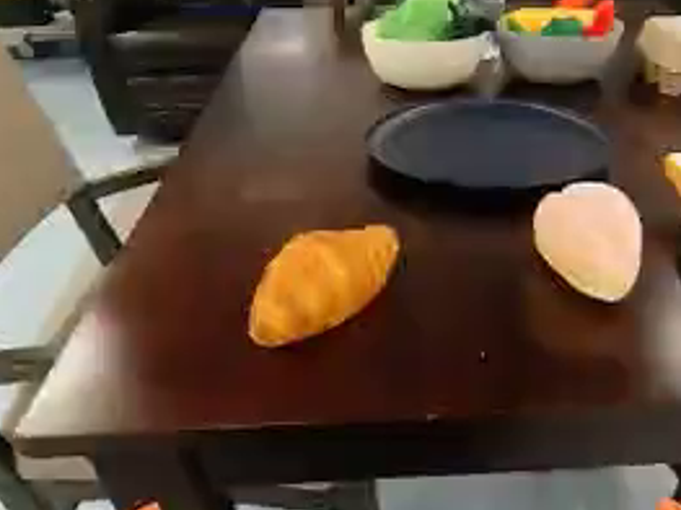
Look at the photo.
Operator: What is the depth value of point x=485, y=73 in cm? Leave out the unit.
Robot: 92.7
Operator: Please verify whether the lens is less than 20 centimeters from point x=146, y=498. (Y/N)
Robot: N
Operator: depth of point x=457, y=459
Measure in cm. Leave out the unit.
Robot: 34.6
